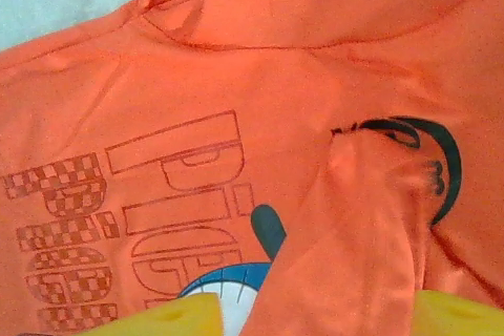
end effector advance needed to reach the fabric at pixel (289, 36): 115 mm
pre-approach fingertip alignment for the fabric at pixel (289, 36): 11 mm to the left, then 41 mm up
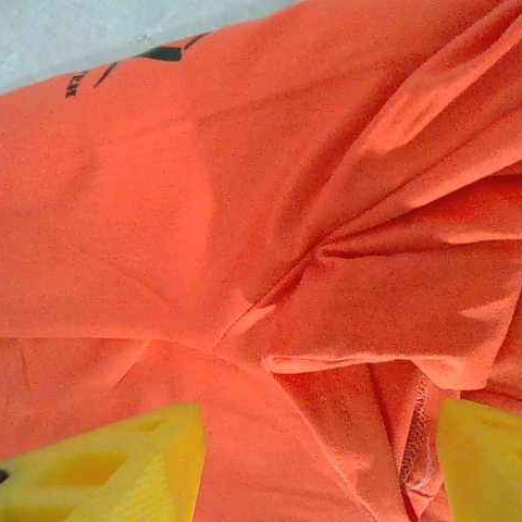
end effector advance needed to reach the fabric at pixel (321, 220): 48 mm
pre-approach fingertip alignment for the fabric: 1 mm to the right, then 29 mm up
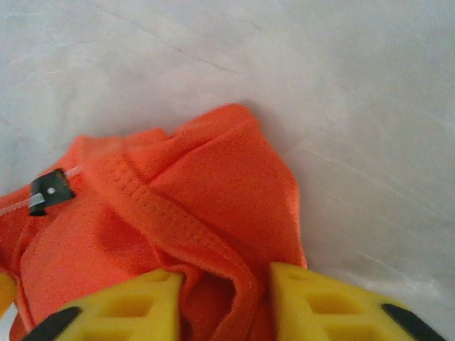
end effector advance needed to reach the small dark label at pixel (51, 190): 43 mm
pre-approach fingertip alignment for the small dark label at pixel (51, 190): 81 mm to the left, then 8 mm up
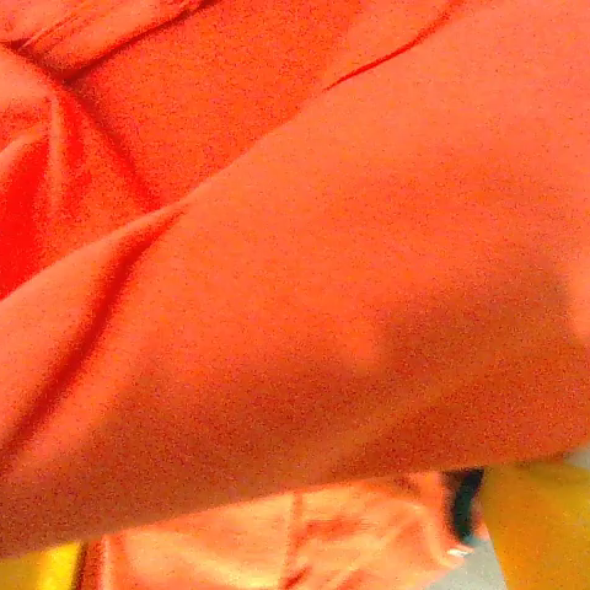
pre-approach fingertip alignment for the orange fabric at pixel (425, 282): 20 mm to the right, then 42 mm up
